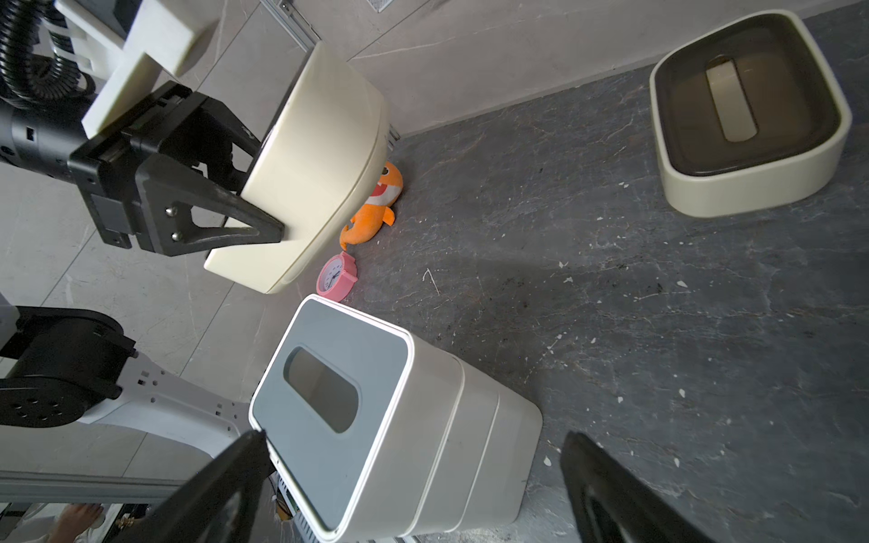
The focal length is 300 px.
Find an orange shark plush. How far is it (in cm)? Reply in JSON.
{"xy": [375, 213], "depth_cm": 72.0}
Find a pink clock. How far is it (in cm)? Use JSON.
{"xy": [336, 279], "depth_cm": 72.4}
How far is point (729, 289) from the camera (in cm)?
29.4
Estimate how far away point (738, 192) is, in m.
0.285
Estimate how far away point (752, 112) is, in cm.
28.9
